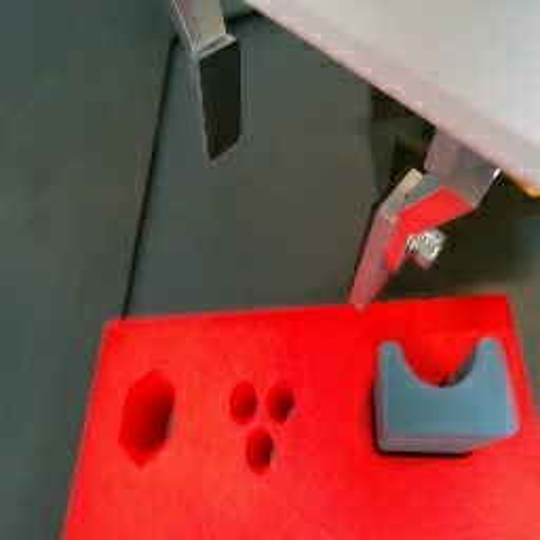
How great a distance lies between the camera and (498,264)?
0.212 meters

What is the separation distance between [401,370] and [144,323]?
0.154 meters

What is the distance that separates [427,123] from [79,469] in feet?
0.965

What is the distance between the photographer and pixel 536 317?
0.197 m

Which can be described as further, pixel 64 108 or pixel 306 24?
pixel 64 108

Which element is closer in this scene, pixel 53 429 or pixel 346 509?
pixel 346 509

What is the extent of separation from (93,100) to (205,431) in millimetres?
253

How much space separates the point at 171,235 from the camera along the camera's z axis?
0.290 meters

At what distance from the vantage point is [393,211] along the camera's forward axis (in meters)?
0.101

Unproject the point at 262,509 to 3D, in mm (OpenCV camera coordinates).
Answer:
(-1, 84, 155)

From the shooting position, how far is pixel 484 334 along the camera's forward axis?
15.6cm

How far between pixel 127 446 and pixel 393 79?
18.9cm

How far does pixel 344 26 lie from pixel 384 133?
0.208 metres

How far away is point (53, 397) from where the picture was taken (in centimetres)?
22.5

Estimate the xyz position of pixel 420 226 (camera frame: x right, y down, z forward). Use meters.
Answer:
(0.047, -0.010, 0.099)

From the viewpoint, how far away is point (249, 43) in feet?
1.151

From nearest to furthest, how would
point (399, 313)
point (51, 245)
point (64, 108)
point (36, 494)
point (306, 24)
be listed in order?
1. point (306, 24)
2. point (399, 313)
3. point (36, 494)
4. point (51, 245)
5. point (64, 108)

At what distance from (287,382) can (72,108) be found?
25.9 cm

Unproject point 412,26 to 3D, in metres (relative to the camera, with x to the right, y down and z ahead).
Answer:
(0.029, -0.036, 0.064)

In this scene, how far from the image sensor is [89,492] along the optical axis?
179 millimetres

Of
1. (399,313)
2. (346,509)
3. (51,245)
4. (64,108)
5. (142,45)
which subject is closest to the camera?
(346,509)

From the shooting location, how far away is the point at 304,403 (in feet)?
0.545

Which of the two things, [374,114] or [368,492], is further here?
[374,114]
